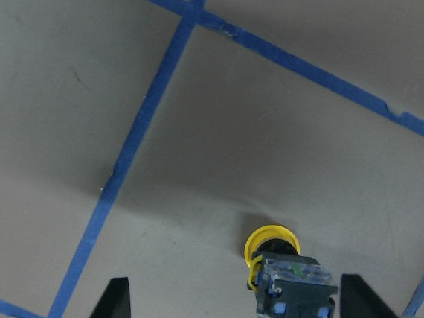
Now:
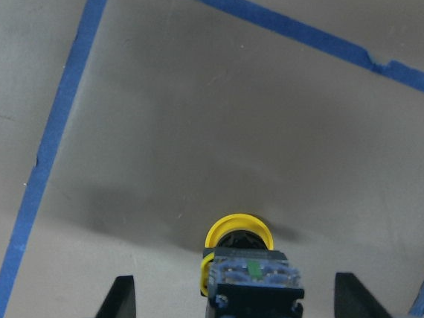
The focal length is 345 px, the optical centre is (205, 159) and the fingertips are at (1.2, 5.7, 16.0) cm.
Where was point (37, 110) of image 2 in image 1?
[118, 130]
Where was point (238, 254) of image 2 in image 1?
[282, 258]
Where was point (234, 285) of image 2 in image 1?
[288, 281]
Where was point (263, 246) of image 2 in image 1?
[296, 253]
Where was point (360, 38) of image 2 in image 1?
[382, 92]
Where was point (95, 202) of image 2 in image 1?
[158, 207]
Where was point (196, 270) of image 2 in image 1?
[234, 268]
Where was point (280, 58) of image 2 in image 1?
[317, 103]
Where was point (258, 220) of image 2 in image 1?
[289, 231]
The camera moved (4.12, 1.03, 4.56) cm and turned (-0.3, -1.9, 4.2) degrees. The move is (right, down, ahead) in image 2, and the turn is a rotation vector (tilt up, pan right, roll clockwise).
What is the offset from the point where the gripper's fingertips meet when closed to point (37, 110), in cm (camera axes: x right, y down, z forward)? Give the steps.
Same point in image 1: (118, 130)
Lens distortion: small
Corrected for the turn = (118, 130) rotated by (0.3, 1.9, -4.2) degrees = (128, 134)
Shift in x = 128 - 37 = 91 px
Pixels from centre = 128 - 205 = -77 px
Depth = (focal length · move right - pixels from centre · move ahead) / shift = (345 · 4.12 - (-77) · 4.56) / 91 = (1421.4 - (-351.12)) / 91 = 1772.52 / 91 = 19.5 cm
Right of the camera = (x - centre x) · depth / focal length = (37 - 205) · 19.5 / 345 = -9.5 cm
Down from the camera = (y - centre y) · depth / focal length = (110 - 159) · 19.5 / 345 = -2.8 cm
From the fingertips = (right, down, depth) - fingertips = (-9.5, -2.8, 19.5) - (1.2, 5.7, 16.0) = (-10.7, -8.5, 3.5) cm
Between the fingers? no
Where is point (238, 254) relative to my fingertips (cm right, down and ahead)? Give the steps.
Same point in image 1: (282, 258)
Lens distortion: small
Corrected for the turn = (282, 258) rotated by (0.3, 1.9, -4.2) degrees = (301, 251)
Shift in x = 301 - 238 = 63 px
Pixels from centre = 301 - 205 = 96 px
Depth = (focal length · move right - pixels from centre · move ahead) / shift = (345 · 4.12 - 96 · 4.56) / 63 = (1421.4 - 437.76) / 63 = 983.64 / 63 = 15.6 cm
Right of the camera = (x - centre x) · depth / focal length = (238 - 205) · 15.6 / 345 = 1.5 cm
Down from the camera = (y - centre y) · depth / focal length = (254 - 159) · 15.6 / 345 = 4.3 cm
From the fingertips = (right, down, depth) - fingertips = (1.5, 4.3, 15.6) - (1.2, 5.7, 16.0) = (0.3, -1.4, -0.4) cm
Between the fingers? maybe
